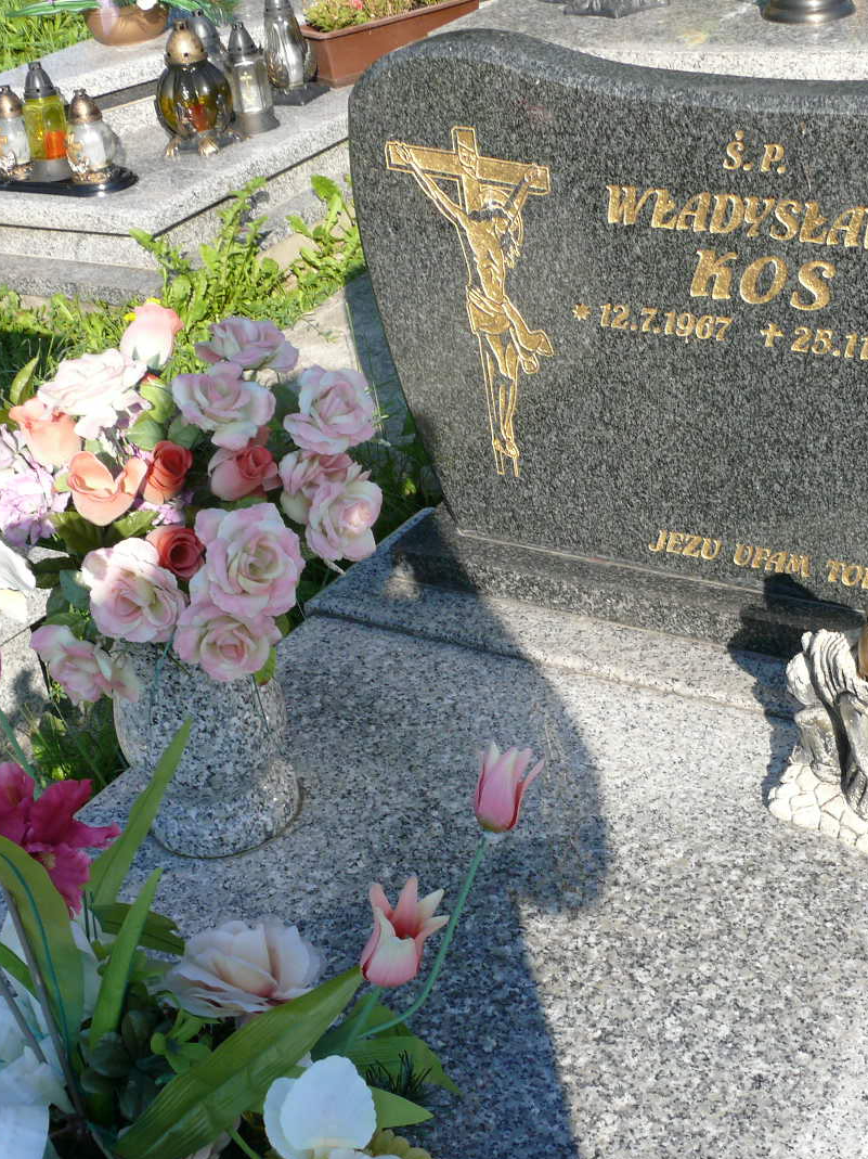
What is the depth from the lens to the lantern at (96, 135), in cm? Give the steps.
Edge pixels: (80, 91), (103, 184)
Physical size across the view ≈ 21.7 cm
Size in the image = √((103 - 80)² + (184 - 91)²) = 96 px
Focal length ≈ 1750 px
Depth = focal length × physical size / size in the image = 1750 × 21.7 / 96 = 395.6 cm
